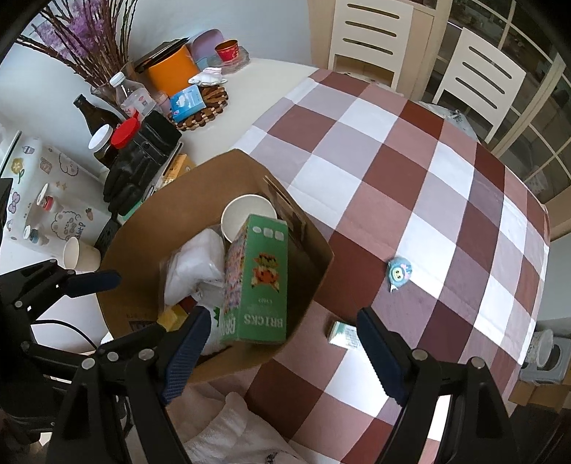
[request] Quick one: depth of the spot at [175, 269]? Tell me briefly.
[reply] It's 23.1 centimetres away.
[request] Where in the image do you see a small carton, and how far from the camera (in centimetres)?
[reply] [342, 333], 25.9 centimetres
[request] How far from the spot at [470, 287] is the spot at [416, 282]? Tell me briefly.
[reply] 11.3 centimetres
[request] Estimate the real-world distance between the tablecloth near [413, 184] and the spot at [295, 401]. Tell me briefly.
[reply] 40.6 centimetres or so.
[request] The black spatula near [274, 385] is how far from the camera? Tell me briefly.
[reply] This image doesn't seem to have a black spatula in it.
